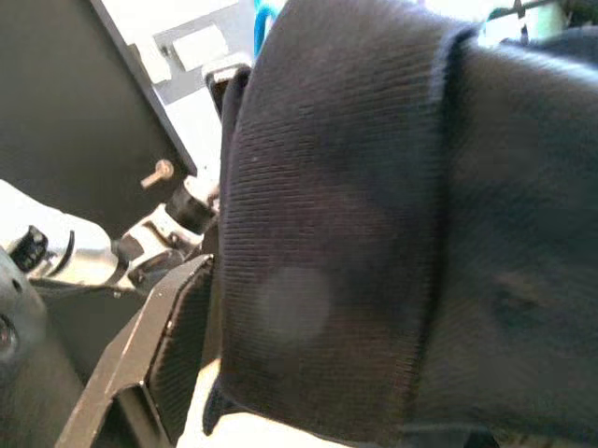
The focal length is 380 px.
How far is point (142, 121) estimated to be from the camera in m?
0.905

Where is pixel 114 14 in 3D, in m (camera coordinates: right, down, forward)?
(-0.436, -0.482, 0.894)

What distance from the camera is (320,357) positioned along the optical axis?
8.4 cm

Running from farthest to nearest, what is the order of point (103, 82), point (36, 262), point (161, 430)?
point (103, 82) → point (36, 262) → point (161, 430)

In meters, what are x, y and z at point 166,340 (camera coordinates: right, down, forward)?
(-0.026, 0.024, 0.075)

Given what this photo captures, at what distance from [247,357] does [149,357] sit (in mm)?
27

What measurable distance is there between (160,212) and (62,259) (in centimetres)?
10.8

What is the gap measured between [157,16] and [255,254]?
3.371 feet

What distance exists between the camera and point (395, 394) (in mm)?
77

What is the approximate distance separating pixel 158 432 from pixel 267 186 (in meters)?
0.053

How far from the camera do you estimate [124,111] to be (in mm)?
893

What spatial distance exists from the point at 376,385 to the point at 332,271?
2.6 centimetres

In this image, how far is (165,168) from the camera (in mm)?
919

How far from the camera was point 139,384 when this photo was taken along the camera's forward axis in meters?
0.066

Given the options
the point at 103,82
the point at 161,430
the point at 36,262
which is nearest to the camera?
the point at 161,430

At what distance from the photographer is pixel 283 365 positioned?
0.287ft

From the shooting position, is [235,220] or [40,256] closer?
[235,220]

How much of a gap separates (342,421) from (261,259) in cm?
4.0

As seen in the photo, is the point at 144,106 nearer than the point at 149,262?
No

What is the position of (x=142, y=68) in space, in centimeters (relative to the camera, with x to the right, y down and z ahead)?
(-37.5, -35.9, 90.7)

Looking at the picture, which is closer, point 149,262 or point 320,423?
point 320,423

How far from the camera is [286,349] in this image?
86 mm

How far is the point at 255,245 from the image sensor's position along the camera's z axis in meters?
0.088
